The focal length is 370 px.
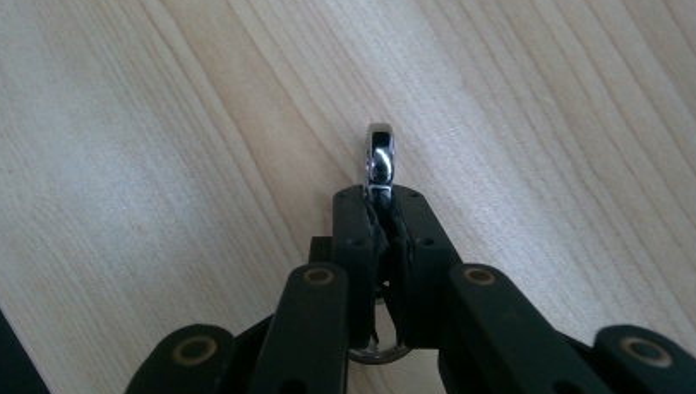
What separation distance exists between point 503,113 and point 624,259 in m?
0.058

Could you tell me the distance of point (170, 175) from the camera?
4.38 inches

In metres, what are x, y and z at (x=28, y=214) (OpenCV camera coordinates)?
(-0.097, 0.005, 0.110)

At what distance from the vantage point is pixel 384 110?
0.369 ft

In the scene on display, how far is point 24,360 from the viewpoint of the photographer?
0.110 m

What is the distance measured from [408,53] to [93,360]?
13.3cm

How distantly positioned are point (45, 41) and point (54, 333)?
0.290 ft

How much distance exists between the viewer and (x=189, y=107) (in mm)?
112

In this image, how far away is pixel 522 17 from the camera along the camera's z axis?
114mm

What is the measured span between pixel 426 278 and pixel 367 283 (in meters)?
0.012

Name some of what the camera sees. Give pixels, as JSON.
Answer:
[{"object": "ring", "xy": [379, 158]}]

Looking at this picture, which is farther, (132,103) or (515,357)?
(132,103)

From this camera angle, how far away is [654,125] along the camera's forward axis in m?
0.114

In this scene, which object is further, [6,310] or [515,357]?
[6,310]

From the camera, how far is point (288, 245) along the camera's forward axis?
0.111 metres

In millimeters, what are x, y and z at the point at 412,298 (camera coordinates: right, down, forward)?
(13, 21, 78)

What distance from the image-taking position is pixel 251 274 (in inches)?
4.37
